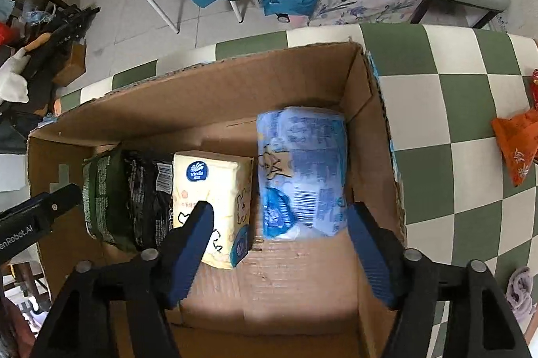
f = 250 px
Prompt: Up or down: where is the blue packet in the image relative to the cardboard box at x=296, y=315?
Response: Up

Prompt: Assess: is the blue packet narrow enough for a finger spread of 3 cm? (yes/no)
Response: No

